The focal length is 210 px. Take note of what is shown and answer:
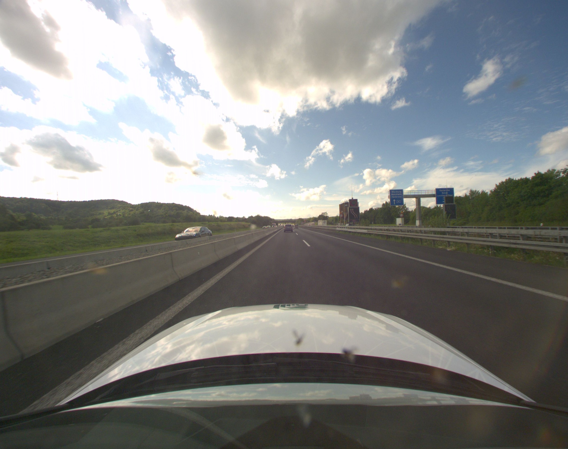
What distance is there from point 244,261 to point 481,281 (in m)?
7.56

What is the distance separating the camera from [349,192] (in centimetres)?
3441

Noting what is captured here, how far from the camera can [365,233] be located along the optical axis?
2731 cm

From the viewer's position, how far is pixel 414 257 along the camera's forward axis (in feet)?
30.5

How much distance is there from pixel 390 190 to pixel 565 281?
44748 millimetres

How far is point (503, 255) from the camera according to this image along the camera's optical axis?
9287 millimetres

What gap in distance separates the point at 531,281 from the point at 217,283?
26.0 feet

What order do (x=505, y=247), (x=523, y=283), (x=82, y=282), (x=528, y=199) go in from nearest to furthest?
(x=82, y=282) < (x=523, y=283) < (x=505, y=247) < (x=528, y=199)

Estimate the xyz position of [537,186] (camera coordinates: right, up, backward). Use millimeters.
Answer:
(49667, 7199, -42327)

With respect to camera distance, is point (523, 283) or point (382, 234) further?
point (382, 234)

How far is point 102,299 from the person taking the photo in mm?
3696

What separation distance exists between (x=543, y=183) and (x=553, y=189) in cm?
196

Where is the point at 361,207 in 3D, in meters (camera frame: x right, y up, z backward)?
(11.83, 2.59, -34.29)

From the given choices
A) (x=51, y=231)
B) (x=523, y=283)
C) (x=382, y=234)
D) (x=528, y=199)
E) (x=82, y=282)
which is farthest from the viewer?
(x=528, y=199)

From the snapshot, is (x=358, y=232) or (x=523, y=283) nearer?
(x=523, y=283)

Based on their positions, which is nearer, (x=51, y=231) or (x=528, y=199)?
(x=51, y=231)

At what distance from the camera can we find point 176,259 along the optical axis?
619 cm

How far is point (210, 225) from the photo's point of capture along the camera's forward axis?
7184 centimetres

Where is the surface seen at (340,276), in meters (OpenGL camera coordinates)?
(1.50, -1.51, -6.13)

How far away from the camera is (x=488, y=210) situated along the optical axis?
56.2 metres

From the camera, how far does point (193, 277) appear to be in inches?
250

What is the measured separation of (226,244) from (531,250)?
1436 centimetres

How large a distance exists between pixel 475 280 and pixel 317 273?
402 centimetres
